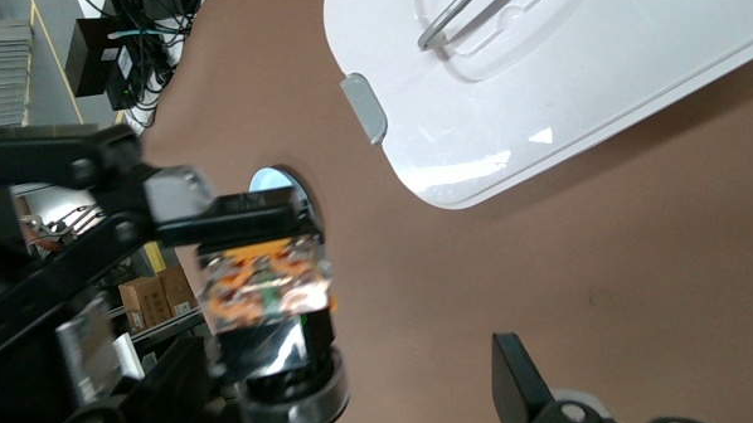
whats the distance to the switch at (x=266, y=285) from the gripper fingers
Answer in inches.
2.1 inches
